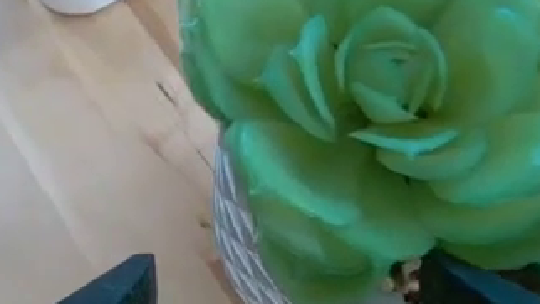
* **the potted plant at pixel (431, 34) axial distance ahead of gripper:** 0.021 m.
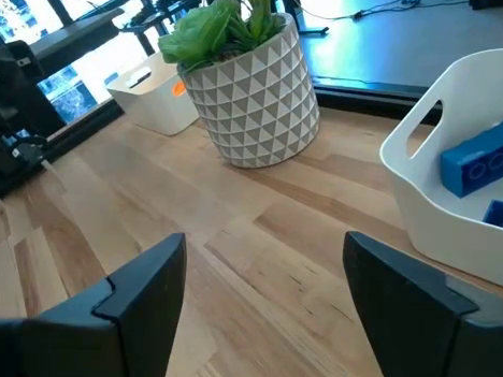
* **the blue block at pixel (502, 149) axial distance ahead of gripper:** 0.139 m.
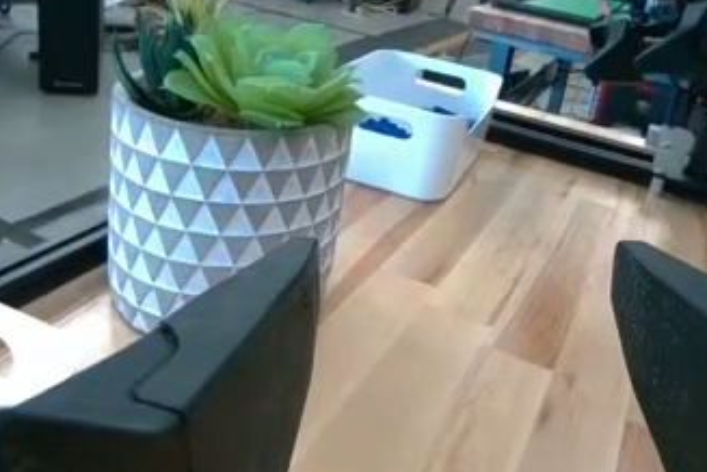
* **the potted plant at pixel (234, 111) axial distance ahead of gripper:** 0.226 m.
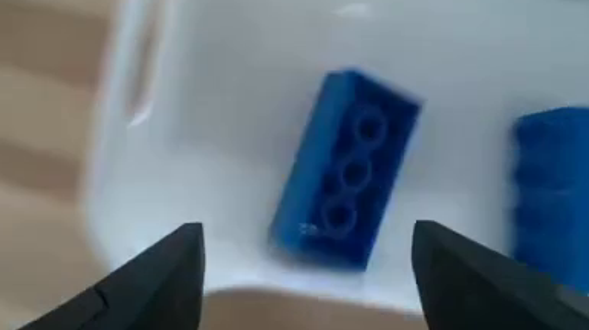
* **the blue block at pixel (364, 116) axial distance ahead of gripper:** 0.075 m.
